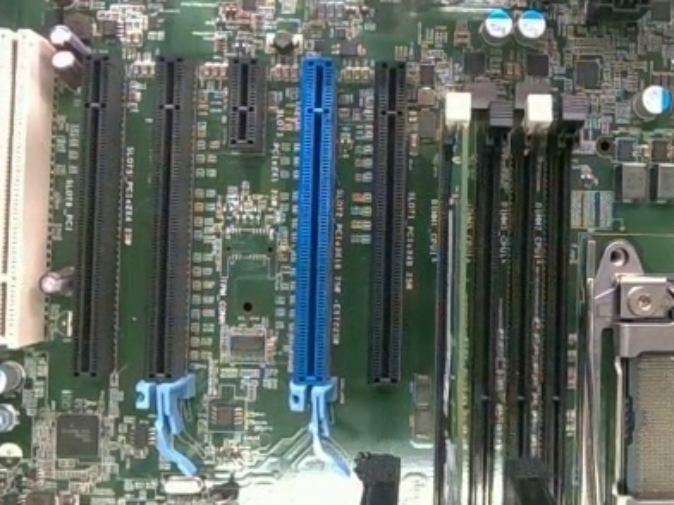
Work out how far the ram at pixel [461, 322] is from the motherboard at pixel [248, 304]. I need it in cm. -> Best guess: 6 centimeters.
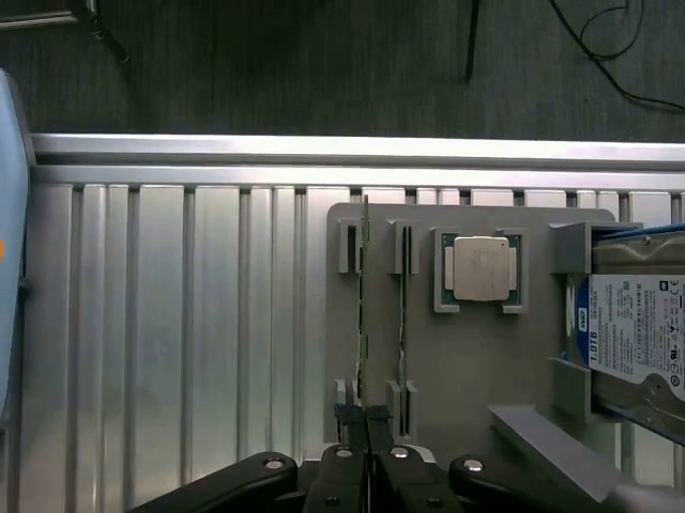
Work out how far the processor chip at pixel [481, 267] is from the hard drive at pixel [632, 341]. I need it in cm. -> Best guess: 9 centimeters.
